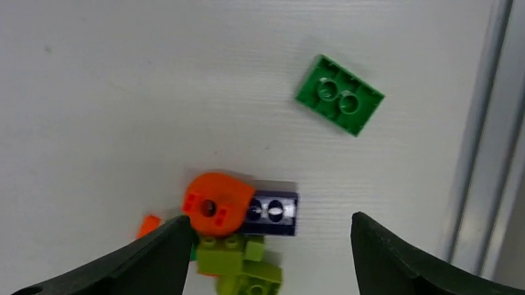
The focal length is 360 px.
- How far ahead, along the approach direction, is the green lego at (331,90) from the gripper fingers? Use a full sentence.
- Along where the gripper points, the separation between its tips and the green lego at (331,90) is 10.5 cm.
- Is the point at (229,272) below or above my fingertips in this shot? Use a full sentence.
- The point at (229,272) appears below the fingertips in the shot.
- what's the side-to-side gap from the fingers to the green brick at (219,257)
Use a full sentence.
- The left/right gap between the gripper fingers and the green brick at (219,257) measures 3.9 cm left.
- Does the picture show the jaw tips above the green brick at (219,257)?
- Yes.
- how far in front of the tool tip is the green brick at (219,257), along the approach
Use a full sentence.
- Along where the gripper points, the separation between its tips and the green brick at (219,257) is 3.6 cm.
